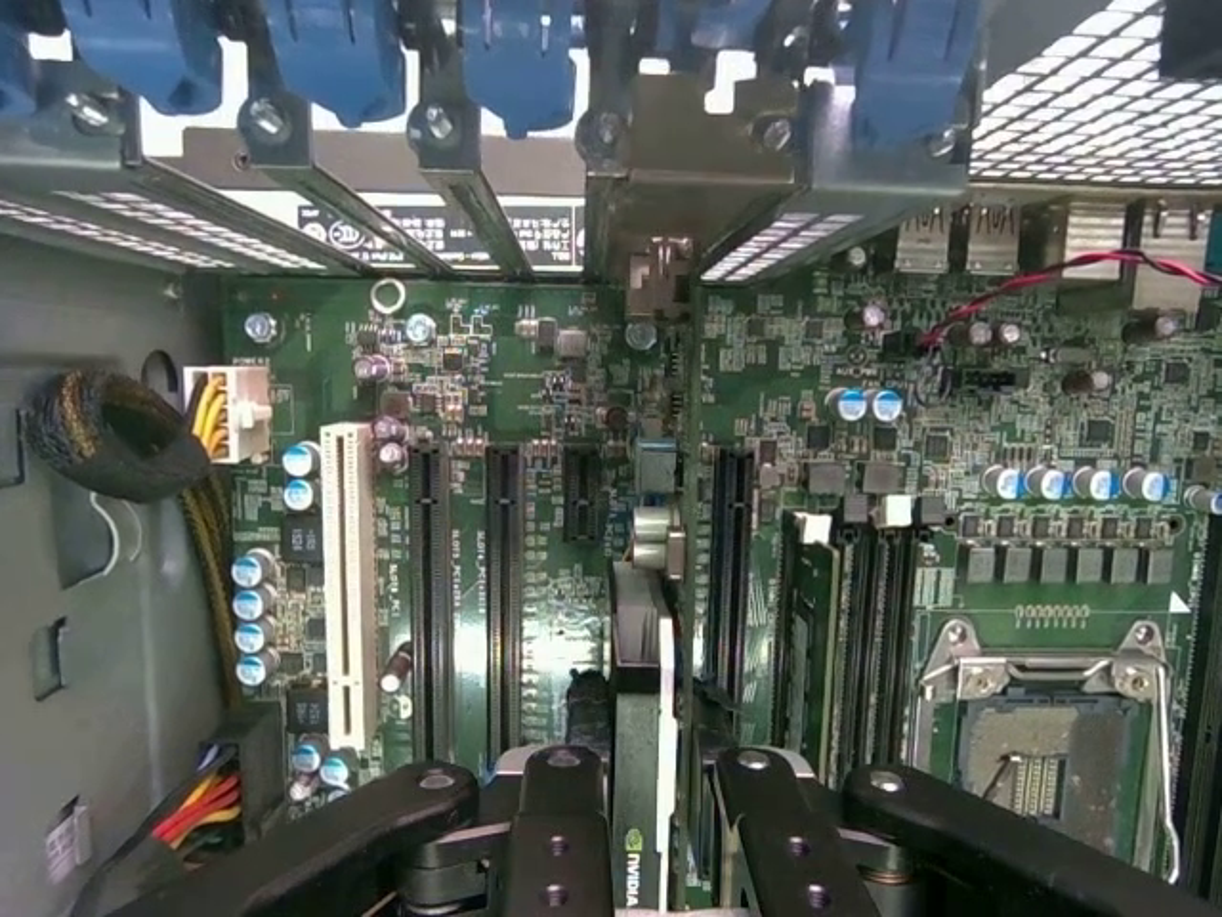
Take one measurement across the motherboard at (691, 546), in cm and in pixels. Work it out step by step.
Physical size ≈ 27.3 cm
Opposite edges: (236, 513), (1199, 583)
Apparent size = √((1199 − 236)² + (583 − 513)²) = 966 px
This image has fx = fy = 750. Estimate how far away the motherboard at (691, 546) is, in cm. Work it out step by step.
Depth = focal length × physical size / apparent size = 750 × 27.3 / 966 = 21.2 cm
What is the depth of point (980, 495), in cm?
20.9
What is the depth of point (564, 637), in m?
0.21
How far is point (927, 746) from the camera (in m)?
0.22
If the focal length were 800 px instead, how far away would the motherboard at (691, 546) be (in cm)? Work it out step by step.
Depth = focal length × physical size / apparent size = 800 × 27.3 / 966 = 22.6 cm
